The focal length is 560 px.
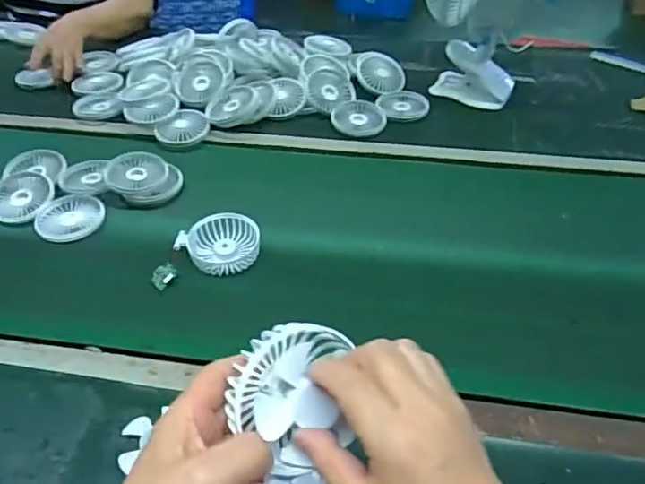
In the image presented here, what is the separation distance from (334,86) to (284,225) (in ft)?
0.972

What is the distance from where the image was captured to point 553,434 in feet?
1.809

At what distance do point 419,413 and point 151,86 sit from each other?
2.950 ft

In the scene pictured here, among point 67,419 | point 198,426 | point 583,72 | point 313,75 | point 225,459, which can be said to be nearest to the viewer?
point 225,459

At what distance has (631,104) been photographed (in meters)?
1.036

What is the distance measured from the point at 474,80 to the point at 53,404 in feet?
2.776

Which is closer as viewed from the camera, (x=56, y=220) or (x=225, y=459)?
(x=225, y=459)

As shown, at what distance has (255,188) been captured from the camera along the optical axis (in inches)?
34.91

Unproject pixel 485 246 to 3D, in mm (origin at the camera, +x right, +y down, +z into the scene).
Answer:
(262, 6, 904)

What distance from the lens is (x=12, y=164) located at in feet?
2.938

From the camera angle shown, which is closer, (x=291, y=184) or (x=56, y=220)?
(x=56, y=220)

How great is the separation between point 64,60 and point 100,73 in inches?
2.72

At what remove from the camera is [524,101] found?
105.0 centimetres

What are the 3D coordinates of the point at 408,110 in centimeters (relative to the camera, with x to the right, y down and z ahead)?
(15.4, -23.7, 101.3)

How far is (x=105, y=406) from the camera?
0.582m

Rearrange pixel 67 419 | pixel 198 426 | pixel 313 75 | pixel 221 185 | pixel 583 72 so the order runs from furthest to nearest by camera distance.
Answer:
pixel 583 72 → pixel 313 75 → pixel 221 185 → pixel 67 419 → pixel 198 426

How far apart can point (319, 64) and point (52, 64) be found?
51.8 cm

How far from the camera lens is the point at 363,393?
0.991 feet

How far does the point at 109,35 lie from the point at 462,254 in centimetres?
91.2

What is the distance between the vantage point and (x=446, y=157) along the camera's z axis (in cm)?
92.4

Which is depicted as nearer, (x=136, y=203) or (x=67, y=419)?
(x=67, y=419)

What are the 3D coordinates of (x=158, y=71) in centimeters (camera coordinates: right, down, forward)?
(-31.1, -32.3, 106.3)

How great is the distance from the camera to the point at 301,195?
35.55 inches
